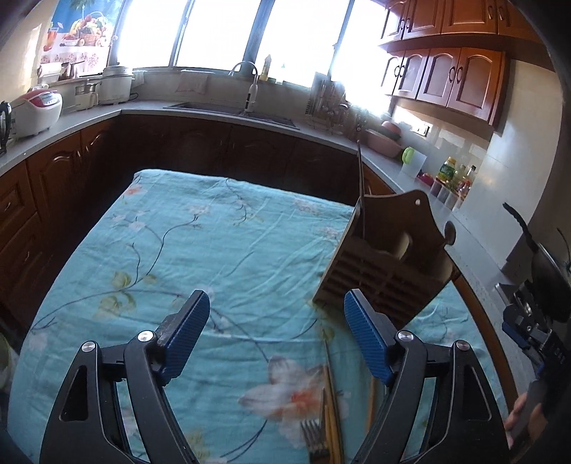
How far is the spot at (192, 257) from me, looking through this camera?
Roughly 11.9 inches
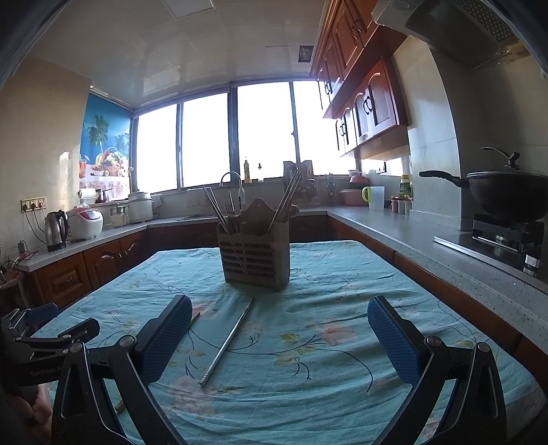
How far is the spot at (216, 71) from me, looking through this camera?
Roughly 64.8 inches
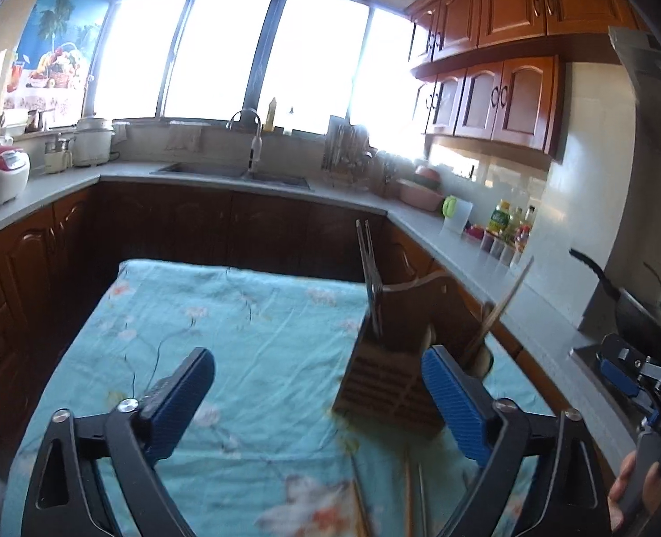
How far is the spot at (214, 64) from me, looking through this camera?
Roughly 54.1 inches
